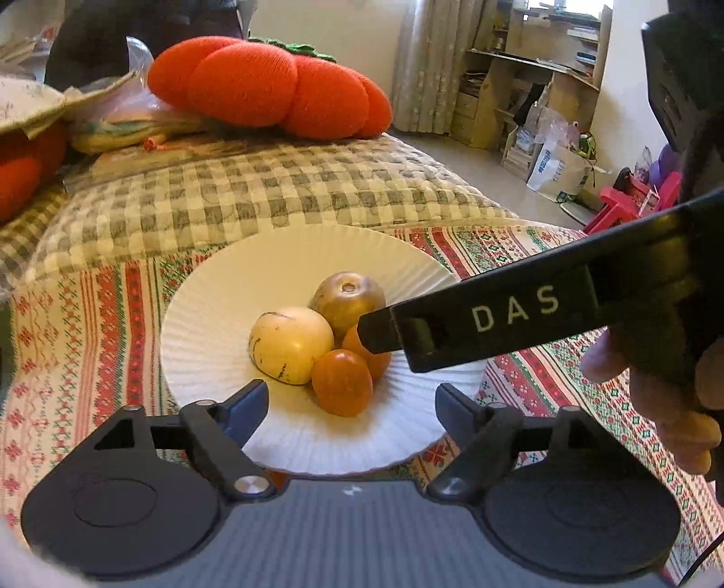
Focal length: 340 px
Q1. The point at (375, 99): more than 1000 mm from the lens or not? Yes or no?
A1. no

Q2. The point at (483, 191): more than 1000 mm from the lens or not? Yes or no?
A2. yes

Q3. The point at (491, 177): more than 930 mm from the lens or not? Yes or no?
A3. yes

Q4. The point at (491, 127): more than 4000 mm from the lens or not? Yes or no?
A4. no

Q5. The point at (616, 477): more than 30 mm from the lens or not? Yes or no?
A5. yes

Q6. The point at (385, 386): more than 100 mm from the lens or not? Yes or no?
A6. yes

